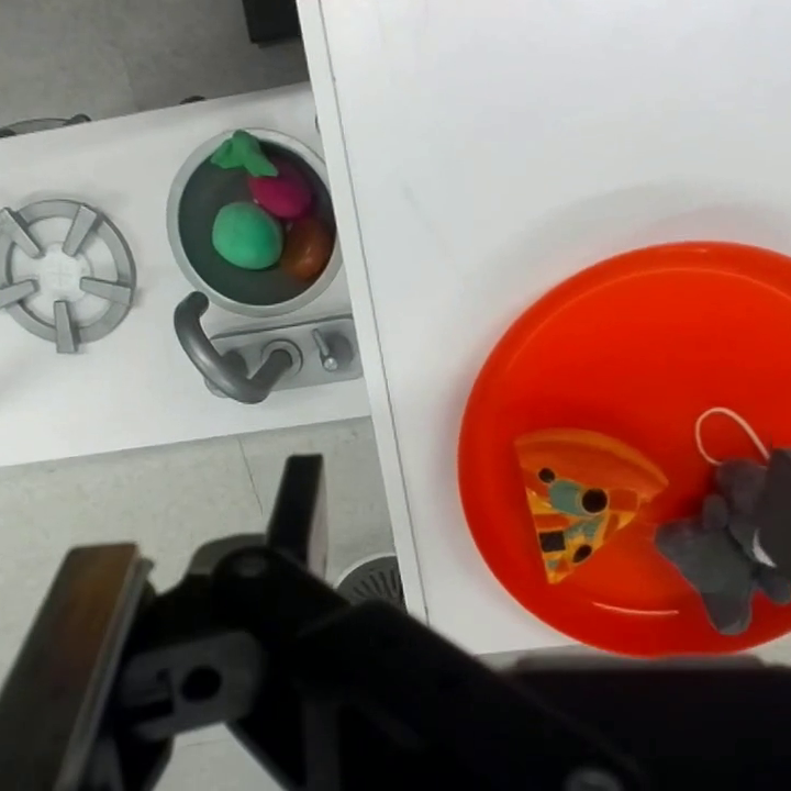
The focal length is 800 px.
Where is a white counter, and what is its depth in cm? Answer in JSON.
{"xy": [141, 412], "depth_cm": 79.0}
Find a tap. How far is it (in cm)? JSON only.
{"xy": [210, 357], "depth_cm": 58.8}
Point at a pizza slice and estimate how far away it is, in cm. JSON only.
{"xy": [578, 500], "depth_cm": 34.1}
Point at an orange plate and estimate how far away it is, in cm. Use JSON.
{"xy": [668, 331], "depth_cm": 33.7}
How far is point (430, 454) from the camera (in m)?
0.363
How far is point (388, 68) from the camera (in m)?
0.323
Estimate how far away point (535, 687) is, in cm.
8.5
